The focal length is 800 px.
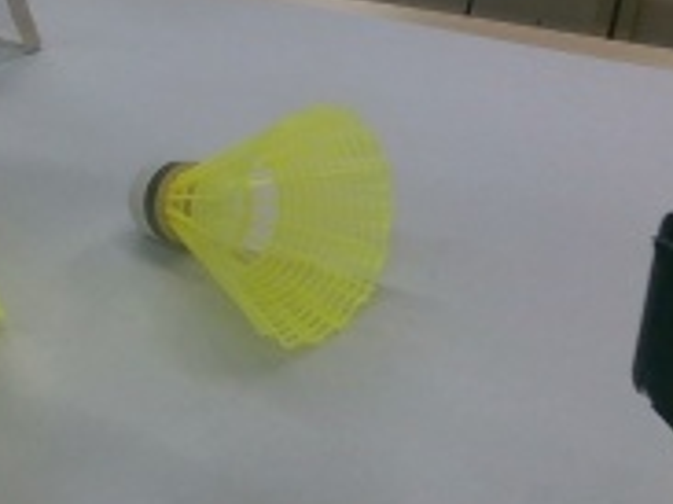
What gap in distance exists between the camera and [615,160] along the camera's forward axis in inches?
13.06

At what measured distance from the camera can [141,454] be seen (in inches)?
7.29

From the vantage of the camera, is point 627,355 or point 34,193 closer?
point 627,355

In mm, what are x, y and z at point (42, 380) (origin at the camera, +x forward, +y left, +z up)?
(201, 76, -34)

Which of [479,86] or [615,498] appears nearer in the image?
[615,498]

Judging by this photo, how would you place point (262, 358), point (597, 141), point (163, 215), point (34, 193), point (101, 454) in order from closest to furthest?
point (101, 454) → point (262, 358) → point (163, 215) → point (34, 193) → point (597, 141)

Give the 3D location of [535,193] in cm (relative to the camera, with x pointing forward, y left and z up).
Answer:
(30.5, -7.0, 2.2)

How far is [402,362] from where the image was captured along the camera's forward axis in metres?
0.22

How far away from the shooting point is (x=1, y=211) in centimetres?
26.9

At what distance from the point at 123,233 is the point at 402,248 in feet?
0.30

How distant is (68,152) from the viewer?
0.31 metres

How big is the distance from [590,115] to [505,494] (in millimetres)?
225

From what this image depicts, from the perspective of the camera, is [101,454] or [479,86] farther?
[479,86]

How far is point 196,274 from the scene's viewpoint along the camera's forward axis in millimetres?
246

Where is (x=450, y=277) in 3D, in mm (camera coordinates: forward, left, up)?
(256, -33, -7)

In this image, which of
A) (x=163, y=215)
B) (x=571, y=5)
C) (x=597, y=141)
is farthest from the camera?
(x=571, y=5)

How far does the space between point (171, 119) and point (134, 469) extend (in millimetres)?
195

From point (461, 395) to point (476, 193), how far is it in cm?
10.8

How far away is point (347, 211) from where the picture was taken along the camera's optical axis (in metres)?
0.24

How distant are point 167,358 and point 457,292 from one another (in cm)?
9.0

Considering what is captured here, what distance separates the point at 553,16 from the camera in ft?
5.20

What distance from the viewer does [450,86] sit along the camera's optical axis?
0.39m

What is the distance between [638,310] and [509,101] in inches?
6.03
